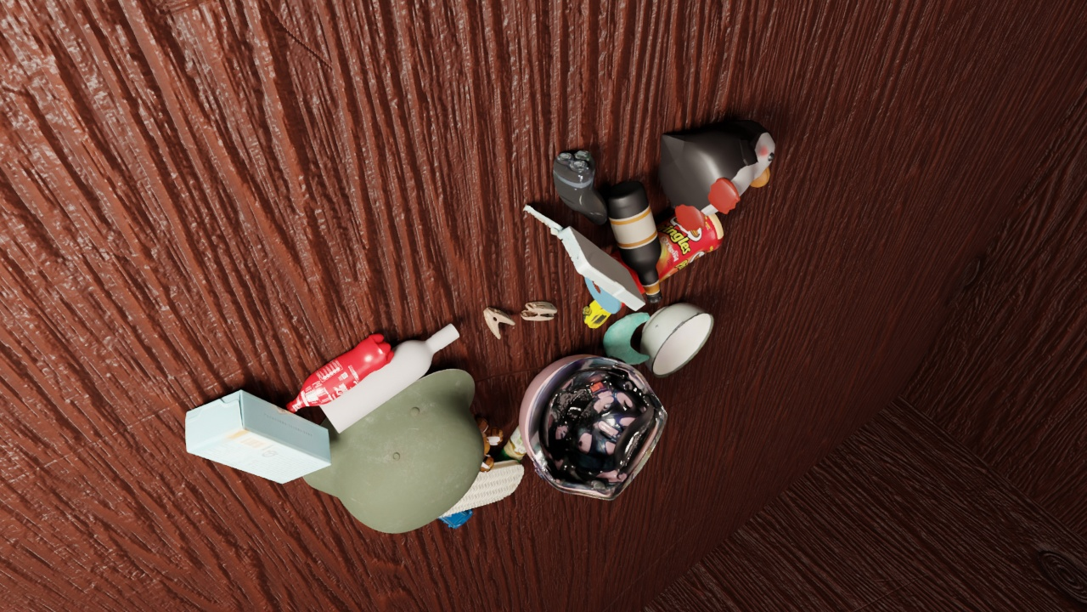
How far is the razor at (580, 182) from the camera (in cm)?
102.2
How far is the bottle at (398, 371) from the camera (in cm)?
100.5
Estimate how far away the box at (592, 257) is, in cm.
104.4
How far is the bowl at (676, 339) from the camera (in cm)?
144.7
